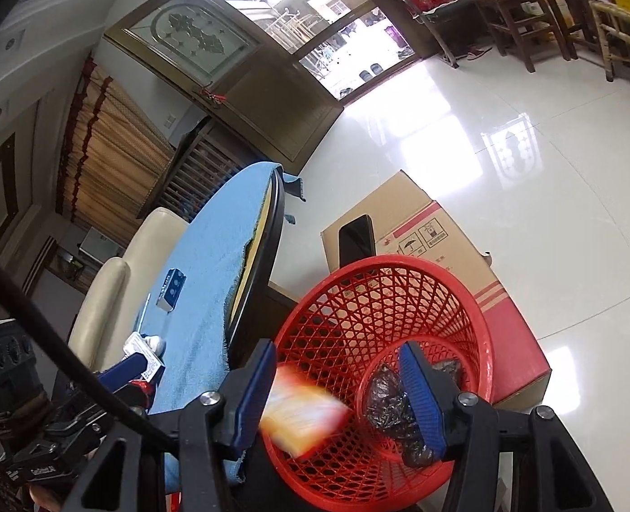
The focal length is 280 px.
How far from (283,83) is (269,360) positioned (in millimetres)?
2414

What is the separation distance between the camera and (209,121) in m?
1.99

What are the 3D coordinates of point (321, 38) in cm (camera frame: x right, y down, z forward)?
(1.9, -196.8, 193.9)

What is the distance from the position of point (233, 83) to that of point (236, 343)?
2.05 meters

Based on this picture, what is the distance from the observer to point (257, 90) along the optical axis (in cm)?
186.0

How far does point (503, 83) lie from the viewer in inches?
40.37

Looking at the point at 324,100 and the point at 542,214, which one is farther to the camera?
the point at 324,100

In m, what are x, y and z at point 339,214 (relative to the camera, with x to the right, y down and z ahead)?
(0.127, -0.219, 1.461)

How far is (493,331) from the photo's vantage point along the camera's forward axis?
0.854ft

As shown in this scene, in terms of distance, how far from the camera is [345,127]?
6.939 feet

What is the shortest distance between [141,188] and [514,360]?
4.00m

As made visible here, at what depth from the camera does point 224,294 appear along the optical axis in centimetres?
37.0

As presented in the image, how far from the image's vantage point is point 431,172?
1124 millimetres

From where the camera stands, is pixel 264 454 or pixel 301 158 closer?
pixel 264 454

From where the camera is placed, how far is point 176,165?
2174 mm

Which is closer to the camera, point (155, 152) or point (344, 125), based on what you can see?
point (344, 125)

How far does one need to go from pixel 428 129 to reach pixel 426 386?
153.8cm
